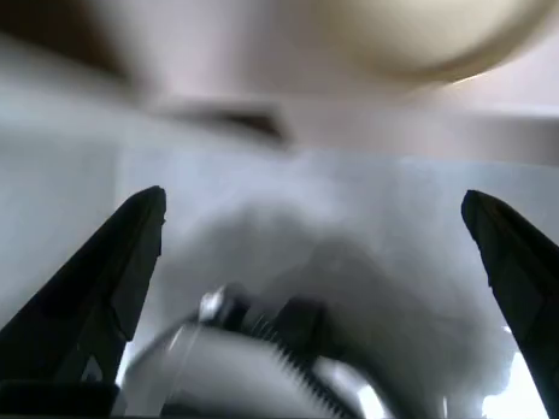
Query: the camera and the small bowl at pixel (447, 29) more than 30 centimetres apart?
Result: no
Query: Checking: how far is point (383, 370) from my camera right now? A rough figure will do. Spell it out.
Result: sixty-six centimetres
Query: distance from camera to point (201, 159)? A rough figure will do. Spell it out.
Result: seventy-seven centimetres
